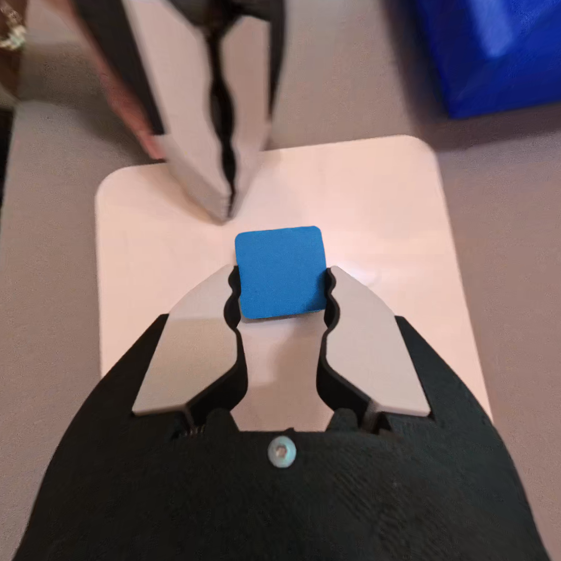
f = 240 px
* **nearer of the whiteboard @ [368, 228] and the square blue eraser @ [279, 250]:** square blue eraser
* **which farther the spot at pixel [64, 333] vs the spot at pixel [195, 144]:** spot at pixel [64, 333]
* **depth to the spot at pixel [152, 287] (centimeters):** 15.6
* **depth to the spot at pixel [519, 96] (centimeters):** 15.6
